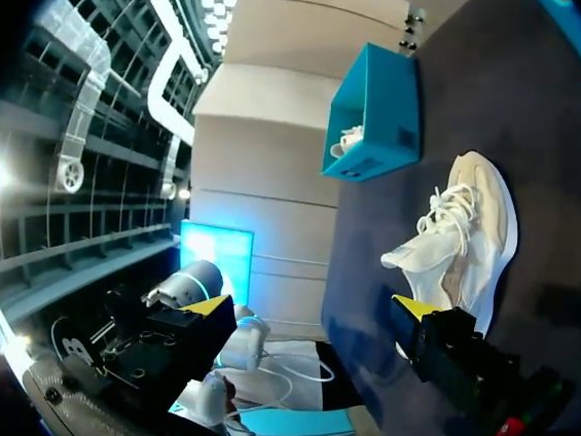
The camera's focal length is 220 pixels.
Input: Estimate depth: the shoe at pixel <468, 229>. Answer n/a if you can't see it.
Output: 0.17 metres
Input: how far is the surface at <204, 128> from the surface at <383, 354> in real life
Output: 1.91 metres
